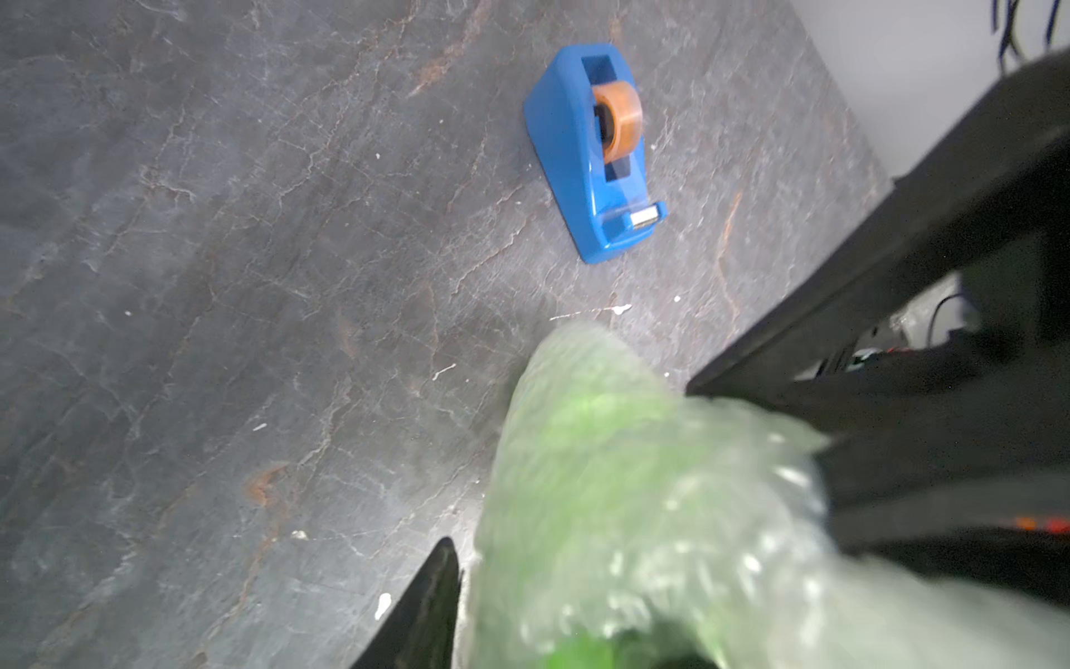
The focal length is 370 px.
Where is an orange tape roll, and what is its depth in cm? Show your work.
Location: (614, 96)
Opposite edges: (601, 123), (641, 117)
Size in the image = √((641 − 601)² + (123 − 117)²) = 40 px
Actual size ≈ 2.4 cm
Depth = focal length × actual size / size in the image = 370 × 2.4 / 40 = 22.2 cm
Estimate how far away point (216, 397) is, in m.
0.174
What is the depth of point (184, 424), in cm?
16.8
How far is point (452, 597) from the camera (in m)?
0.087
